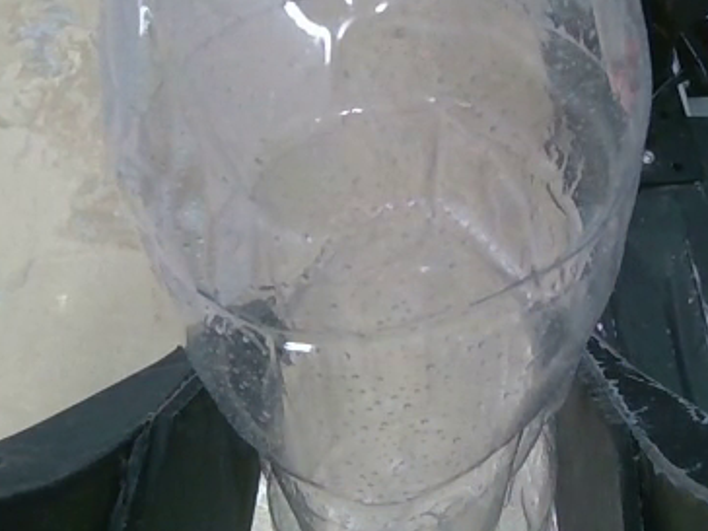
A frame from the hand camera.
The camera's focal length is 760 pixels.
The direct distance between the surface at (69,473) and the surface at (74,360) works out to 35.9 cm.
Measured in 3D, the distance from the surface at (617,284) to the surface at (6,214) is 35.1 cm.
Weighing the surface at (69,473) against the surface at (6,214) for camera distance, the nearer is the surface at (69,473).
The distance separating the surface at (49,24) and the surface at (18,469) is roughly 51.8 cm.
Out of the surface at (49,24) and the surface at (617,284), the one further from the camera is the surface at (49,24).
